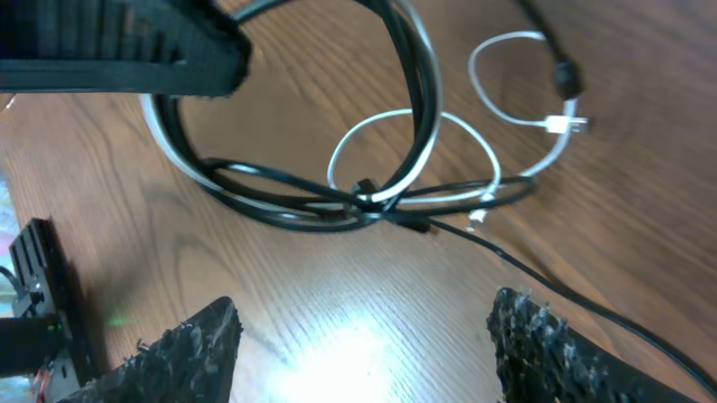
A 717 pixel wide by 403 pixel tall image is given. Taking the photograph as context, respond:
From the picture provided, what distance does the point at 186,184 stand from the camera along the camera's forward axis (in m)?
0.437

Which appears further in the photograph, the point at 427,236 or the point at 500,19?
the point at 500,19

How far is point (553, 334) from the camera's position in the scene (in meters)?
0.070

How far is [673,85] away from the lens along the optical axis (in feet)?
0.834

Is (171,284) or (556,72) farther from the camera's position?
(171,284)

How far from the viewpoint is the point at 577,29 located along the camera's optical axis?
29.3 cm

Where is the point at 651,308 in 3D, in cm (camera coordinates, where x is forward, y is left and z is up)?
(22.7, -18.7, -6.9)

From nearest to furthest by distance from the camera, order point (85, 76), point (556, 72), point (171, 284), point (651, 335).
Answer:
point (85, 76) < point (651, 335) < point (556, 72) < point (171, 284)

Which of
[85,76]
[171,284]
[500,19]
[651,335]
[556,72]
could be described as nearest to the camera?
[85,76]

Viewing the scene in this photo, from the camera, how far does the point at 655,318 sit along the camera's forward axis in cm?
22.5

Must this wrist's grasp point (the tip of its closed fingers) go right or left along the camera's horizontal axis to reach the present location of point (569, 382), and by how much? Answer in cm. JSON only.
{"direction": "right", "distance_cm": 3.9}

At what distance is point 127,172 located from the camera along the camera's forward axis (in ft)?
1.619

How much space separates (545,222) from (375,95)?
19.1 centimetres

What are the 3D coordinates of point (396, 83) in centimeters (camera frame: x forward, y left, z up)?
(35.1, -3.9, 11.2)

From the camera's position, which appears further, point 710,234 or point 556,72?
point 556,72

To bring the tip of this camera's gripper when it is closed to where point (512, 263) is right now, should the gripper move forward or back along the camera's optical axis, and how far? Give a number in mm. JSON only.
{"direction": "forward", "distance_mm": 172}

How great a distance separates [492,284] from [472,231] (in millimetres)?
43

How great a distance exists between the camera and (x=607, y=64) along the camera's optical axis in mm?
276

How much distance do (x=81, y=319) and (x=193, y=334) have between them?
1.627 feet

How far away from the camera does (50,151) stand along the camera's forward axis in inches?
23.52

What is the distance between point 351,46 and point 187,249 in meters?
0.288

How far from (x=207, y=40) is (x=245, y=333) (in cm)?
30.7

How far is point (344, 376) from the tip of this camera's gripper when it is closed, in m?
0.231

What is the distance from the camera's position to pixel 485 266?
274mm

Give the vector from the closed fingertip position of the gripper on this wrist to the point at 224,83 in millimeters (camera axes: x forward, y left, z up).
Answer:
(15, 39, 70)

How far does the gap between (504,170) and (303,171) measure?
0.623 ft

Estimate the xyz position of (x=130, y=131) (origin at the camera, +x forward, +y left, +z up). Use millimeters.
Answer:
(517, 322, 98)
